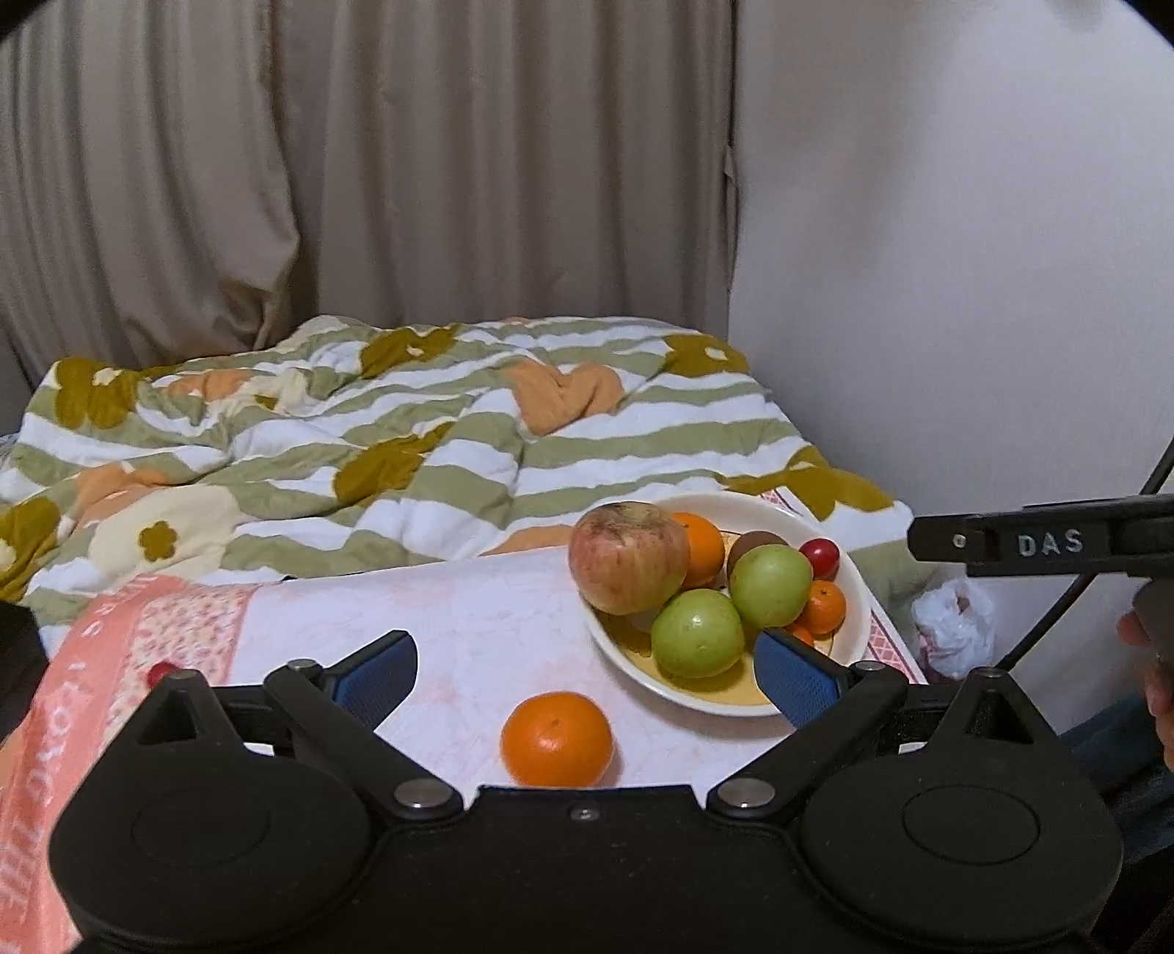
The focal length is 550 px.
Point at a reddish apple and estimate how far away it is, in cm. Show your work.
Pixel: (629, 558)
Opposite edges: (569, 566), (692, 549)
Apparent size = sqrt((692 - 569)^2 + (566 - 549)^2) = 124 px
Actual size: about 7.3 cm
Depth = focal length * actual size / apparent size = 550 * 7.3 / 124 = 32.4 cm
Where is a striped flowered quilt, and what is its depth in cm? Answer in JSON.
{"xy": [441, 440], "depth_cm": 80.6}
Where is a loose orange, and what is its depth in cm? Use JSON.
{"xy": [556, 740], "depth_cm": 25.5}
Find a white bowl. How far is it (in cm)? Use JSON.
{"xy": [764, 510], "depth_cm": 42.1}
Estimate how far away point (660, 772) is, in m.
0.284
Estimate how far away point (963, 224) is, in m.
0.593
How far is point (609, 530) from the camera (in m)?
0.307
